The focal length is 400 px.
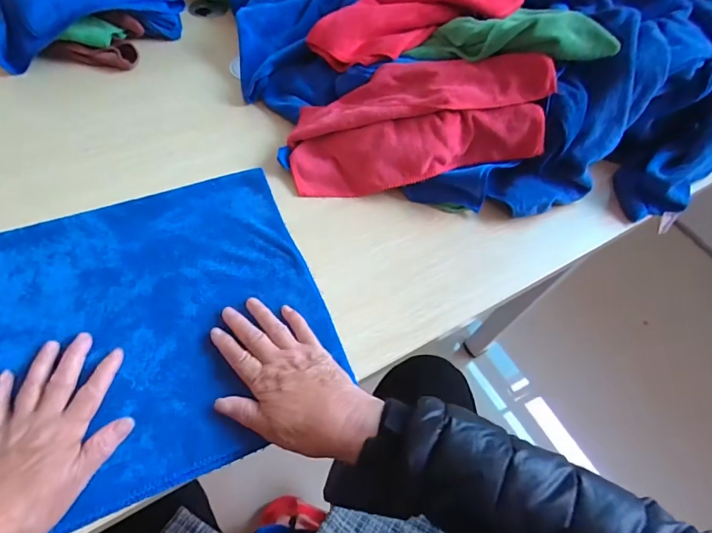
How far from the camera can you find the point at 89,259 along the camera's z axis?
0.414 meters

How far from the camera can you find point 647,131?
0.575 m

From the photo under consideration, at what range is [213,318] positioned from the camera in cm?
39.2

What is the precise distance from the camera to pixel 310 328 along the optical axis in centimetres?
39.9

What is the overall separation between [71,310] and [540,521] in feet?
1.407

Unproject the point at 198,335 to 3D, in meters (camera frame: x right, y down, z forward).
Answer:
(-0.153, 0.066, 0.382)

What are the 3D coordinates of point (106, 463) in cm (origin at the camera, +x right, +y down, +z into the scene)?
(-20.0, 15.8, 31.1)

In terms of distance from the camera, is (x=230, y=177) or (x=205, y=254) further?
(x=230, y=177)

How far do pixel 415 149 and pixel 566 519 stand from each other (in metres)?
0.378

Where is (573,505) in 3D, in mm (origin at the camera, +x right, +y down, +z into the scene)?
(137, 153, 268)

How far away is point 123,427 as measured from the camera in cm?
32.2

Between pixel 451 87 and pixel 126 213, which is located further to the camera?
pixel 451 87

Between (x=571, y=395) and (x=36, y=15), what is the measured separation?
5.212 feet

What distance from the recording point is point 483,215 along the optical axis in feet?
1.705

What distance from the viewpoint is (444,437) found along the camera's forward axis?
286mm

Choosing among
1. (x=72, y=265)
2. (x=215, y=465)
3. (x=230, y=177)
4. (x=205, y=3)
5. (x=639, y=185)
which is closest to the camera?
(x=215, y=465)

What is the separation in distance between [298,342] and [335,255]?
0.123m

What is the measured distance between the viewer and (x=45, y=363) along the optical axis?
1.112ft

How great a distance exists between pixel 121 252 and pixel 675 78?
2.287 feet

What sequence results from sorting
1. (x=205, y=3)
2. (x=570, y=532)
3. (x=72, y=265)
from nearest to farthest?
(x=570, y=532) → (x=72, y=265) → (x=205, y=3)

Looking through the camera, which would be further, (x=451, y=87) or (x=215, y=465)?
(x=451, y=87)

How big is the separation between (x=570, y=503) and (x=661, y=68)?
51.1 cm

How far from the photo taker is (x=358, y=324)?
0.421m
